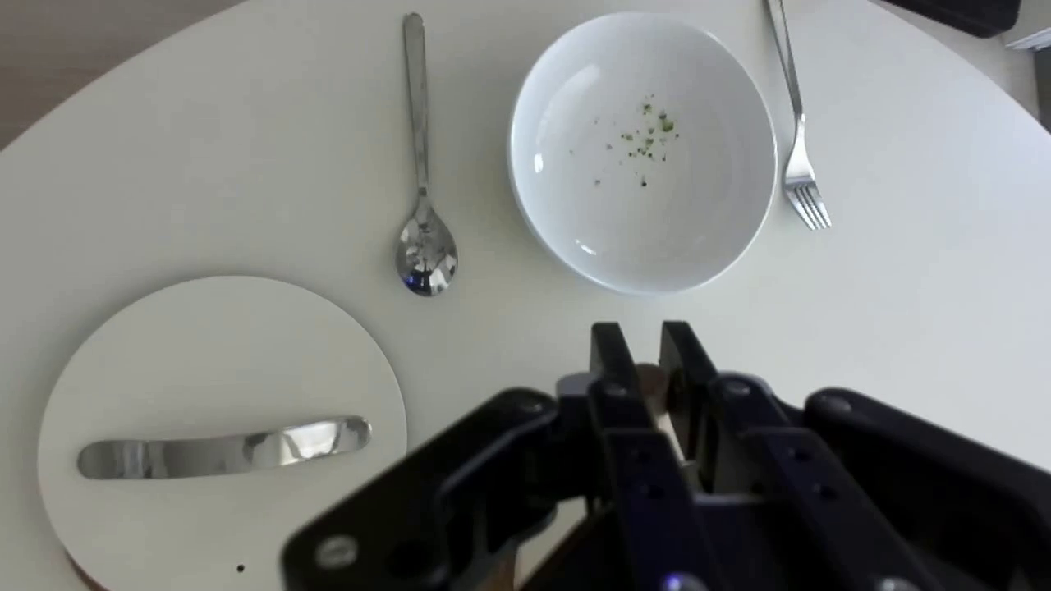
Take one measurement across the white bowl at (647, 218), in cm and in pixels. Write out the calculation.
Physical size ≈ 17.9 cm
Edge pixels: (508, 153), (775, 153)
Size in the image = 775 - 508 = 267 px
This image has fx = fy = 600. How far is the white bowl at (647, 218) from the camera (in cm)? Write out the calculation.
Depth = focal length · physical size / size in the image = 600 · 17.9 / 267 = 40.2 cm
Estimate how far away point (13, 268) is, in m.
0.354
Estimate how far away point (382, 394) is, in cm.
38.8
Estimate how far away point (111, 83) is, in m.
0.363
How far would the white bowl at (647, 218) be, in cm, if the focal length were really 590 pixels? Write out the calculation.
Depth = focal length · physical size / size in the image = 590 · 17.9 / 267 = 39.6 cm
